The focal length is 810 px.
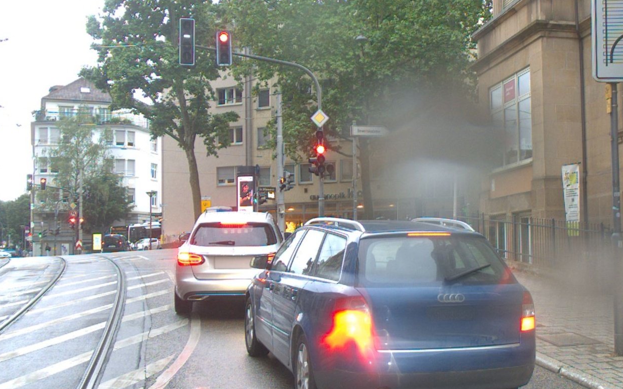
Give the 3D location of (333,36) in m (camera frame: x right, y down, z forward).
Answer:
(1.18, -8.06, 43.50)

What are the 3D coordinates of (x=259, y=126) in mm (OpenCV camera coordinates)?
(-4014, -5042, 63526)

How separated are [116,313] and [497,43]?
1266 cm

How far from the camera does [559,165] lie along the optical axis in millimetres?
17813

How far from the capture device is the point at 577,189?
17.0 m

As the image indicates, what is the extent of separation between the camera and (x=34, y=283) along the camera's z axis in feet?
59.0

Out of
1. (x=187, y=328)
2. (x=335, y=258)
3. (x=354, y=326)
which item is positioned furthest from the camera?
(x=187, y=328)

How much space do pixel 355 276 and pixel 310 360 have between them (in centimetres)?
87

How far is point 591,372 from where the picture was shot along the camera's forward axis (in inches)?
289

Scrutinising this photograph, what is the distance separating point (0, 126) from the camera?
35.1m

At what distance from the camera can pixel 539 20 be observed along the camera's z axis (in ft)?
58.4

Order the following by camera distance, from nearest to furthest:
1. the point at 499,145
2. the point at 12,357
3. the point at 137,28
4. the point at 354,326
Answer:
the point at 354,326 → the point at 12,357 → the point at 499,145 → the point at 137,28

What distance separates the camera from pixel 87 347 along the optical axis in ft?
30.5

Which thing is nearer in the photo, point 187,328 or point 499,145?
point 187,328

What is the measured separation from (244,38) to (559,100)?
3761 cm

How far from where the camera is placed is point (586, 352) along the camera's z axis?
8.29 metres

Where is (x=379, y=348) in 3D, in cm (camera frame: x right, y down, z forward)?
(46, 99, 541)

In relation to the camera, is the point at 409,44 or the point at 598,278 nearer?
the point at 598,278

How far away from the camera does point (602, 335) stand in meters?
9.08

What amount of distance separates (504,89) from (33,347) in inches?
555

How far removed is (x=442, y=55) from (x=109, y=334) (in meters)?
33.9

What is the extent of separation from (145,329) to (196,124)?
43358 mm

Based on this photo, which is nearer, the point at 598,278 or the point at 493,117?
the point at 598,278
